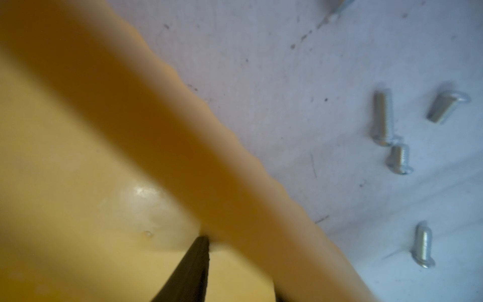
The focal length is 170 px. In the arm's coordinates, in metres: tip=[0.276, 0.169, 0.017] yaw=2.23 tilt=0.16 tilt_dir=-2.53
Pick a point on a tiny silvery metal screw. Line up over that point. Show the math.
Tiny silvery metal screw: at (421, 249)
Where the gripper would land: (239, 233)
Error right in the picture ≈ 0.115 m
Error up in the picture ≈ -0.012 m
Picture right, in the arm's axes = (cos(yaw), sin(yaw)) = (cos(2.23), sin(2.23)) = (-0.612, 0.790)
Picture up, in the arm's axes = (-sin(yaw), cos(yaw)) = (-0.790, -0.612)
Move = error right × picture right + error up × picture up = 0.115 × (-0.612, 0.790) + (-0.012) × (-0.790, -0.612) = (-0.061, 0.098) m
New position = tip + move = (0.276, 0.169) + (-0.061, 0.098) = (0.215, 0.267) m
Distance to move = √((-0.061)² + 0.098²) = 0.115 m
Lined up before moving (within 0.02 m)? 0.115 ≥ 0.02, so no
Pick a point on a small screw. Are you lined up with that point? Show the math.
Small screw: at (398, 158)
Where the gripper would land: (239, 233)
Error right in the picture ≈ 0.084 m
Error up in the picture ≈ 0.045 m
Picture right, in the arm's axes = (cos(yaw), sin(yaw)) = (cos(2.23), sin(2.23)) = (-0.612, 0.790)
Picture up, in the arm's axes = (-sin(yaw), cos(yaw)) = (-0.790, -0.612)
Move = error right × picture right + error up × picture up = 0.084 × (-0.612, 0.790) + 0.045 × (-0.790, -0.612) = (-0.087, 0.039) m
New position = tip + move = (0.276, 0.169) + (-0.087, 0.039) = (0.189, 0.208) m
Distance to move = √((-0.087)² + 0.039²) = 0.095 m
Lined up (within 0.02 m)? 0.095 ≥ 0.02, so no
